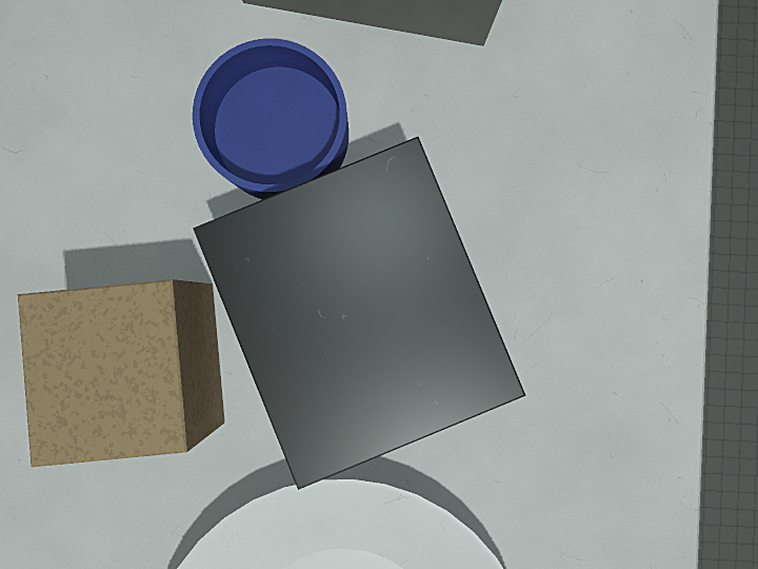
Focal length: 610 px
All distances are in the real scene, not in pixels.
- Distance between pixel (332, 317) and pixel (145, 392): 7.2 cm
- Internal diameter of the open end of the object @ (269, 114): 5.7 cm
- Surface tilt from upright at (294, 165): 90 degrees
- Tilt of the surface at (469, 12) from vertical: 0 degrees
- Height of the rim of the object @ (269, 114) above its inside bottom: 2.2 cm
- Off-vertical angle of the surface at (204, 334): 0 degrees
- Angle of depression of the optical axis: 88 degrees
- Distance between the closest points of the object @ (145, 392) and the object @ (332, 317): 1.2 cm
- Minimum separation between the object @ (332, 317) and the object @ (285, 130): 0.3 cm
